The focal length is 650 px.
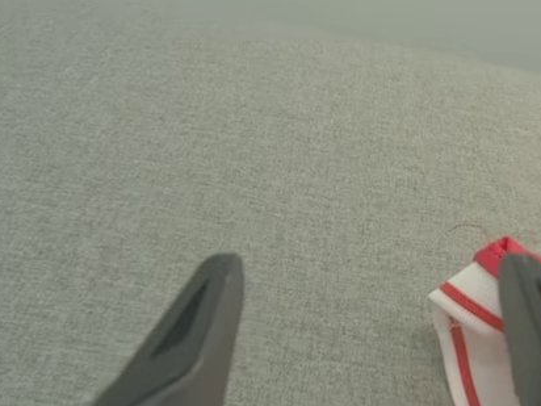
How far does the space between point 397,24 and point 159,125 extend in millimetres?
494

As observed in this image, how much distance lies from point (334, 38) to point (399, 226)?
0.659 ft

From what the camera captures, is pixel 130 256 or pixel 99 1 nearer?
pixel 130 256

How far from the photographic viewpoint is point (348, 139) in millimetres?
306

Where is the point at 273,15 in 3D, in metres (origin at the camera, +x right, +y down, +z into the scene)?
(0.006, -0.213, 0.748)

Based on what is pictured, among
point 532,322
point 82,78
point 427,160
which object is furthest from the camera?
point 82,78

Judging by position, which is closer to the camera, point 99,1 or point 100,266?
point 100,266

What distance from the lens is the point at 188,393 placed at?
80mm

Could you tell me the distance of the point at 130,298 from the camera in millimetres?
219

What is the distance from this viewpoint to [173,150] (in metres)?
0.290

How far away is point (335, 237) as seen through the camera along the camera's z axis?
249 mm

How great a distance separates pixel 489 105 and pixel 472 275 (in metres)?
0.196

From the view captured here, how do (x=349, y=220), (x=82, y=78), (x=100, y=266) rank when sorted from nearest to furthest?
(x=100, y=266)
(x=349, y=220)
(x=82, y=78)

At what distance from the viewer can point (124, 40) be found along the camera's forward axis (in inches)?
15.19

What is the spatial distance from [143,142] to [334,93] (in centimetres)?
10.8

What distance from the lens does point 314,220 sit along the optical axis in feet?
0.842

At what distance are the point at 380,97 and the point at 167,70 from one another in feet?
0.375

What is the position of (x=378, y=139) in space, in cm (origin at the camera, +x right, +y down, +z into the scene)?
(5.3, -3.1, 30.9)

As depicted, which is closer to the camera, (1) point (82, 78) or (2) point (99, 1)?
(1) point (82, 78)

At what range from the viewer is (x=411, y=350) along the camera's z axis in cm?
20.9

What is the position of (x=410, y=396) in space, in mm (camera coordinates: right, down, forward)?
(44, 60, 195)

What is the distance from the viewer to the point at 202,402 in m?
0.084

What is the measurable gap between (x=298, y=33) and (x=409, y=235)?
21.1cm
